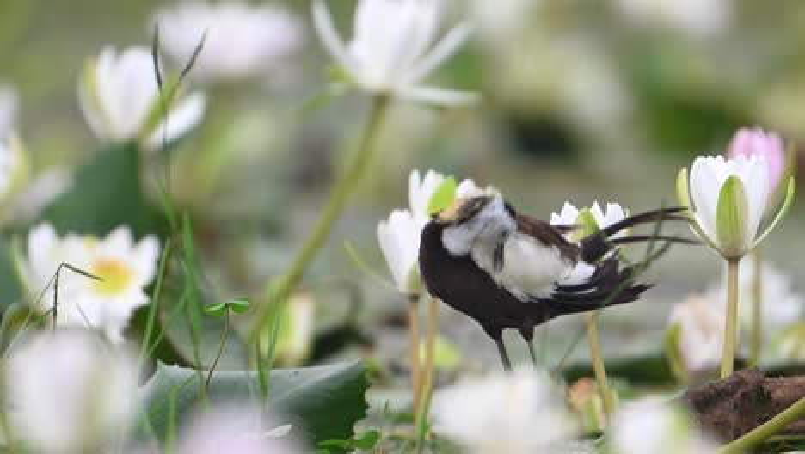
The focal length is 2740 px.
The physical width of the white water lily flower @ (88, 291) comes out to 0.11 m.
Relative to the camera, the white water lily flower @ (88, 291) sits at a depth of 2.51 m.
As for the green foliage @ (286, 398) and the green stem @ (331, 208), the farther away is the green stem.
